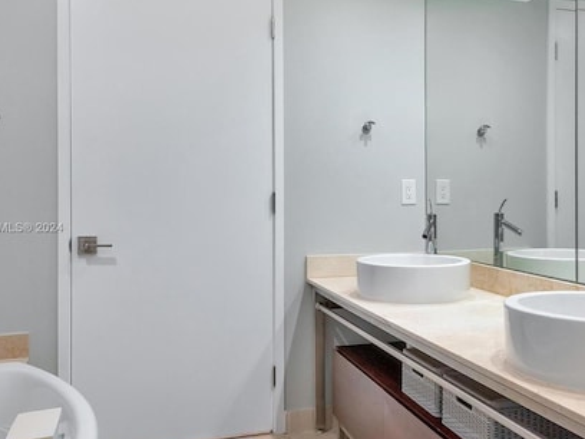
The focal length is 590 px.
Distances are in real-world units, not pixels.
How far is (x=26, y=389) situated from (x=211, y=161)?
43.9 inches

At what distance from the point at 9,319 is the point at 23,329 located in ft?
0.21

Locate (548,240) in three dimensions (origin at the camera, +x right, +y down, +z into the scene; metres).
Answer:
(0.90, 0.07, 1.99)

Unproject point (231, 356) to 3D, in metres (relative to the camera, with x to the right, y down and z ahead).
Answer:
(-0.26, 0.60, 2.60)

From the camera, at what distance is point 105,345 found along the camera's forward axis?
2.46 metres

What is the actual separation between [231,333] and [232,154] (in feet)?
2.58

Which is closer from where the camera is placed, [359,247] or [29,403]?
[29,403]

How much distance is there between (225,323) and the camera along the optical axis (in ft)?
8.49

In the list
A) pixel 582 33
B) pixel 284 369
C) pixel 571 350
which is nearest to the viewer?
pixel 571 350

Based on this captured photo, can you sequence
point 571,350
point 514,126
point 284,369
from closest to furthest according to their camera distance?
point 571,350, point 514,126, point 284,369

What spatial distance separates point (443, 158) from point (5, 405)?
78.9 inches

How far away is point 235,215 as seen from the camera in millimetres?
2593

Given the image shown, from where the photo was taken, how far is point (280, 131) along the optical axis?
8.64 feet

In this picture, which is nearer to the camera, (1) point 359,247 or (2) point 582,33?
(2) point 582,33

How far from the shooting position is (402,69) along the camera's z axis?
2789mm

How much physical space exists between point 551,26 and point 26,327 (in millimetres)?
2261

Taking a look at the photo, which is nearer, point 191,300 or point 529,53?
point 529,53

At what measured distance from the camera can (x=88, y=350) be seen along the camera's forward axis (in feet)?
8.01

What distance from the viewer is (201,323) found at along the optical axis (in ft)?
8.40

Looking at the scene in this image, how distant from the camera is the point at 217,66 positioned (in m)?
2.56

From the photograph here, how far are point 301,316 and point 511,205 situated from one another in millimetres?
1066

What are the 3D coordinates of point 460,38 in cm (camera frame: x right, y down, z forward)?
(75, -80, 256)

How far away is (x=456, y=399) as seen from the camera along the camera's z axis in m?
1.58
